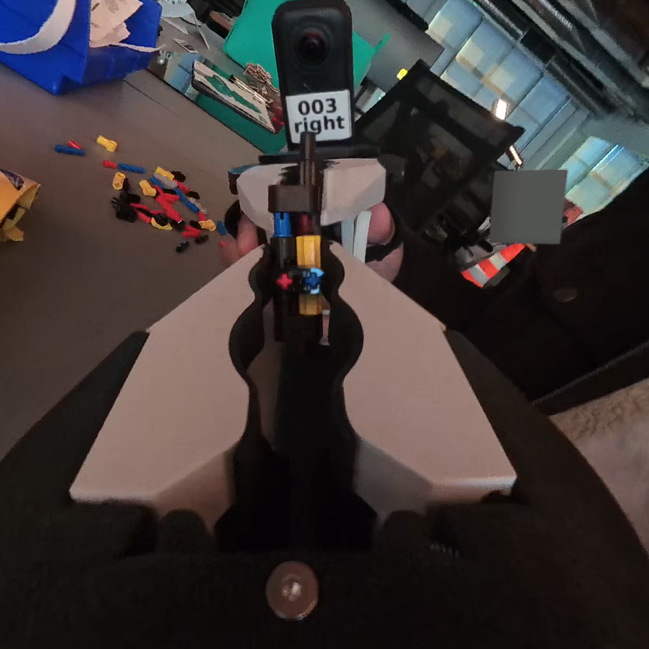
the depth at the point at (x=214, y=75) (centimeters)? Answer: I'd say 87.2cm.
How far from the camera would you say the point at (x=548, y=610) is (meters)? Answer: Estimated at 0.053m.
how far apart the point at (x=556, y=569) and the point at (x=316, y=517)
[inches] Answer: 6.8in or so.
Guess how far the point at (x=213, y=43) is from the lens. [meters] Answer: Roughly 1.230m from the viewpoint.
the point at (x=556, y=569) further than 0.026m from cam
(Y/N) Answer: Y.
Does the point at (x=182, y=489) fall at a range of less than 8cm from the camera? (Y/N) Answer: Y.
